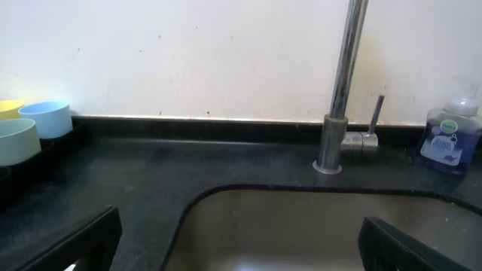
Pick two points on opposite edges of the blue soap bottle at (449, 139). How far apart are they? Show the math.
Physical span ≈ 12.4 cm
Edges: (439, 170), (463, 98)
Apparent span = √((463 - 439)² + (170 - 98)²) = 76 px
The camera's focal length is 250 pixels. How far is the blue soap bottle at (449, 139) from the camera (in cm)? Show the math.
Distance from the camera = focal length · physical span / apparent span = 250 · 12.4 / 76 = 40.8 cm
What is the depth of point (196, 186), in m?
0.380
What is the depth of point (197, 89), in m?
0.477
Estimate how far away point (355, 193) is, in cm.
37.8
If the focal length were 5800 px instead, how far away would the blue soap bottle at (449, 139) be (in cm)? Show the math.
Distance from the camera = focal length · physical span / apparent span = 5800 · 12.4 / 76 = 946.3 cm
